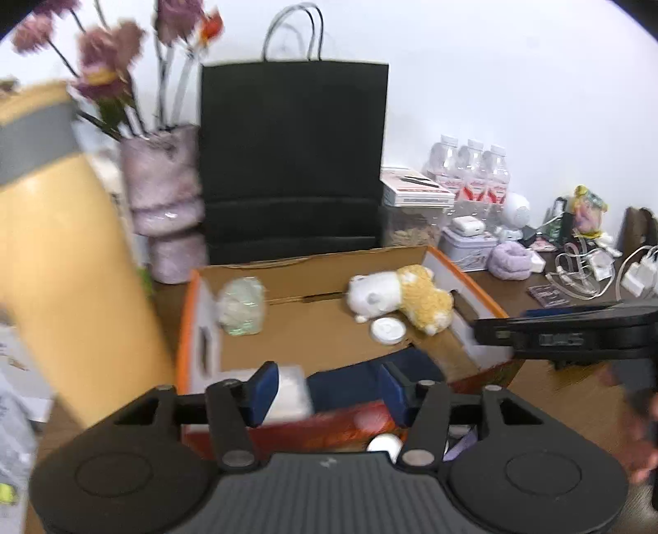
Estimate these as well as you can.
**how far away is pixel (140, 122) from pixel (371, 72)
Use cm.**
About 29.7 cm apart.

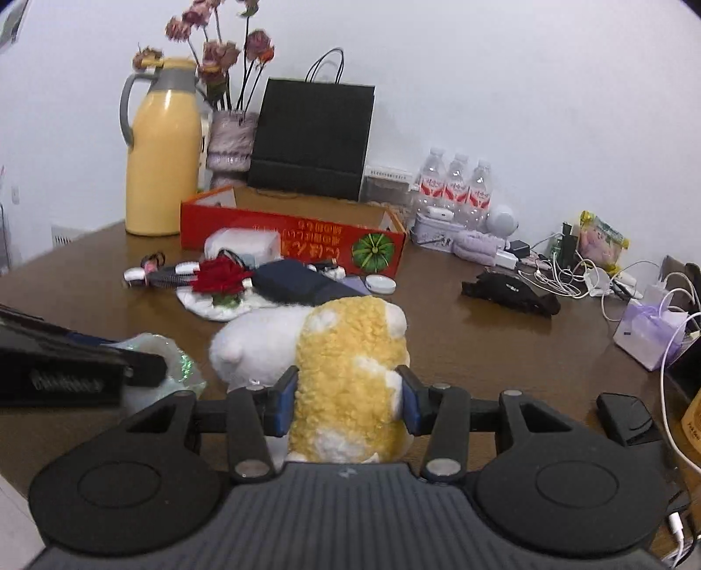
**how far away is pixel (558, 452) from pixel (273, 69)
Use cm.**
About 87.7 cm apart.

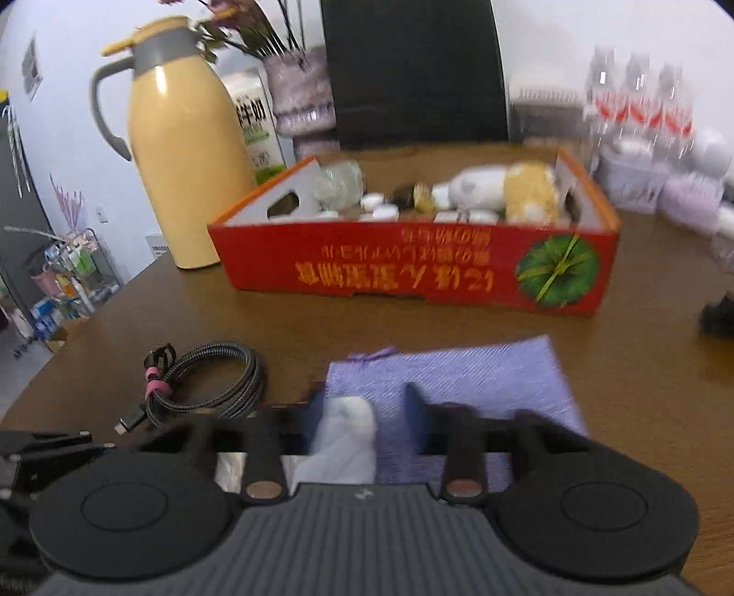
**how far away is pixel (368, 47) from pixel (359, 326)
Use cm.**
About 39.3 cm apart.

